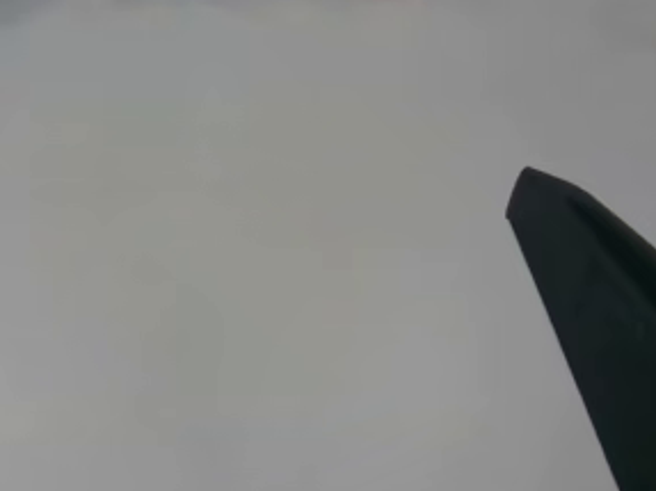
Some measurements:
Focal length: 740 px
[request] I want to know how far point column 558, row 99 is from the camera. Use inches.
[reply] Roughly 17.0 inches from the viewpoint.
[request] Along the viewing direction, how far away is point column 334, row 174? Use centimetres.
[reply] Roughly 35.8 centimetres from the viewpoint.
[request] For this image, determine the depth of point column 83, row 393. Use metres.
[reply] 0.251 metres.
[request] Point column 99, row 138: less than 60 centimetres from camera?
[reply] yep
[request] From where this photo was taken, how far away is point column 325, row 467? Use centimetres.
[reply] That's 24.8 centimetres.
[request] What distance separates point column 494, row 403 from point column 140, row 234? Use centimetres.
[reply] Around 15.3 centimetres.
